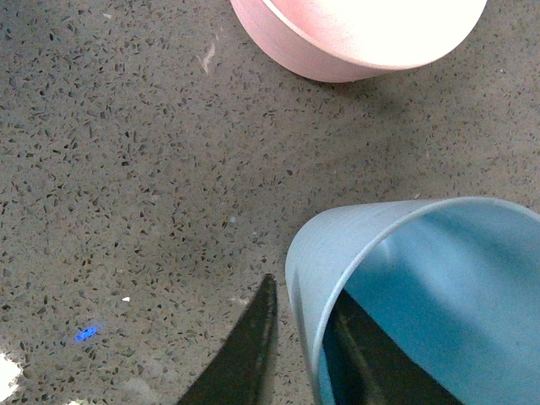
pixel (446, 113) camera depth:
19.2 centimetres
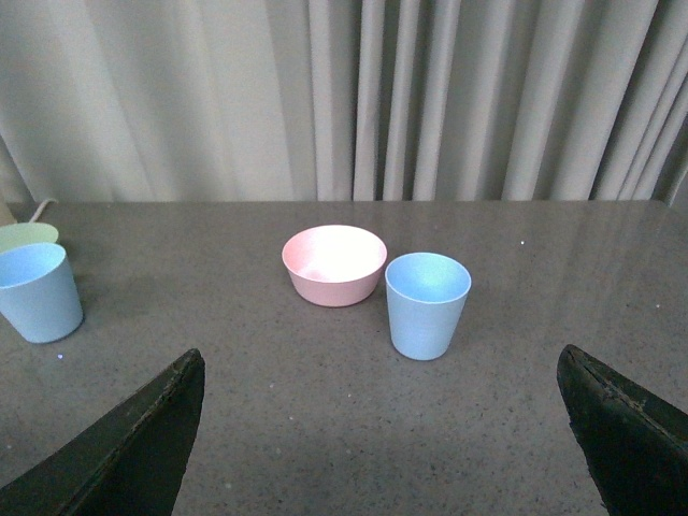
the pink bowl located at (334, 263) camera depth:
54.5 centimetres
